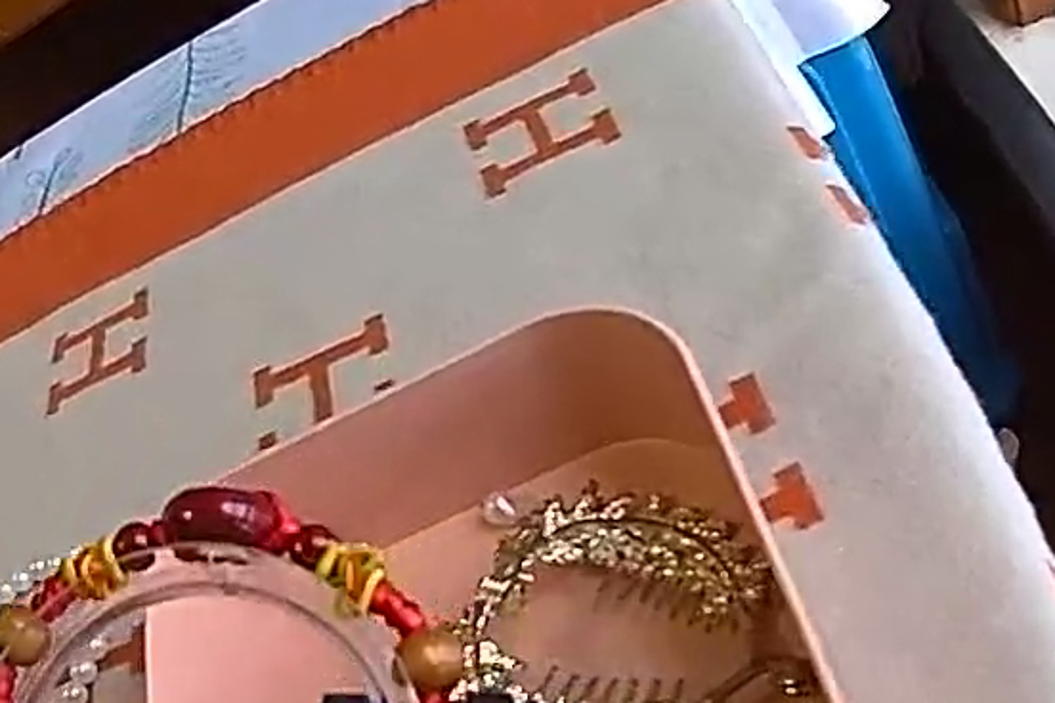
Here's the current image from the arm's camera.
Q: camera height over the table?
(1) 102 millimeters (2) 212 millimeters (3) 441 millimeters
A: 2
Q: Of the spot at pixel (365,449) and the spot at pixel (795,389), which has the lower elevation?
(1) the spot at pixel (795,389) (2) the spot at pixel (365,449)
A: 1
